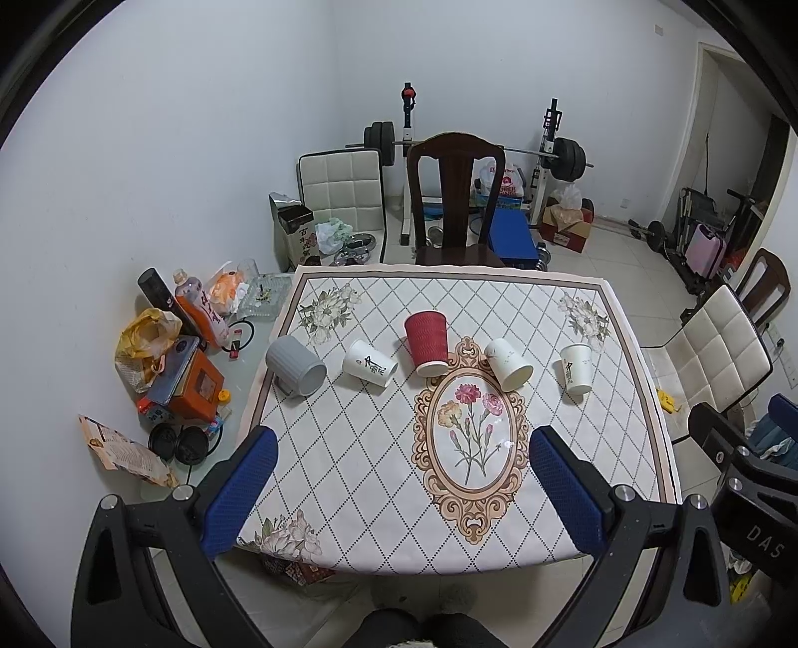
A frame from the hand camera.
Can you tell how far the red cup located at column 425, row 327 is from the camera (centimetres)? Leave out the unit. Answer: 58.0
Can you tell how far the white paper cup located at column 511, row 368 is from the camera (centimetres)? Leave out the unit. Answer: 52.7
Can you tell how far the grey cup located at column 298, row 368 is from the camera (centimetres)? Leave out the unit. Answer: 53.2
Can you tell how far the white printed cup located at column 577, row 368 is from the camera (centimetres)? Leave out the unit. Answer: 53.2
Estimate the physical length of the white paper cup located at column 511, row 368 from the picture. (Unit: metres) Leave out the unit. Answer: 0.105
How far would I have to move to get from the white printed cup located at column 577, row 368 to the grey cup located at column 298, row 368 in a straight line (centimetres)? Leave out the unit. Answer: 53.6
